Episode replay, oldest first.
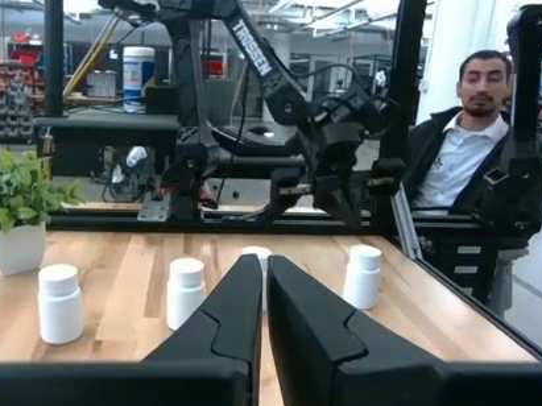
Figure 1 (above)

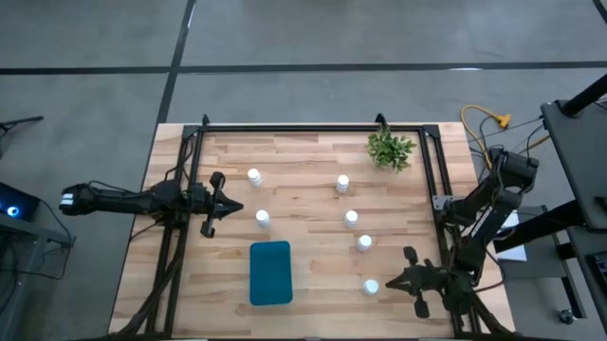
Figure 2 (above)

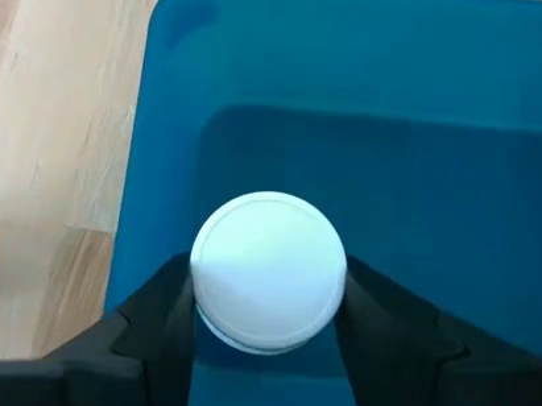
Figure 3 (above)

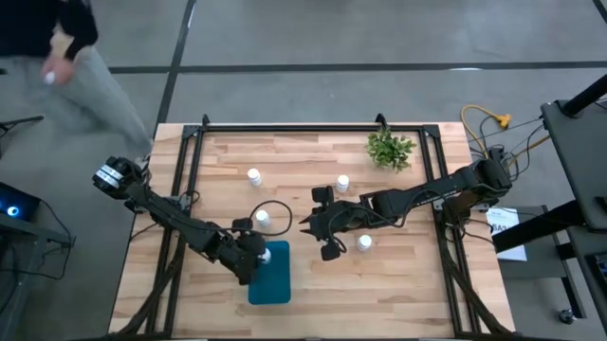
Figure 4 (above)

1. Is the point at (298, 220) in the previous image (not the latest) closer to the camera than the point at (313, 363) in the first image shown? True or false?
false
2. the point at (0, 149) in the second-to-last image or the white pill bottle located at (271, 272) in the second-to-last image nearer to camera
the white pill bottle located at (271, 272) in the second-to-last image
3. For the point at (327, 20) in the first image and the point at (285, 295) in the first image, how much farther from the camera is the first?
around 423.0 cm
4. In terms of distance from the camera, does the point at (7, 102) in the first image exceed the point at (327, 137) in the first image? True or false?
true
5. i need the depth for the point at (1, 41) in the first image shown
around 407.6 cm
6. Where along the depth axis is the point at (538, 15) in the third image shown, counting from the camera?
around 13.6 cm
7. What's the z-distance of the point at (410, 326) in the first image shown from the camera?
around 53.0 cm
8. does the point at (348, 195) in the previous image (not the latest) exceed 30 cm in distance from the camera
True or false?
false
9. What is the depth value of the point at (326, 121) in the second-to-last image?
around 18.6 cm
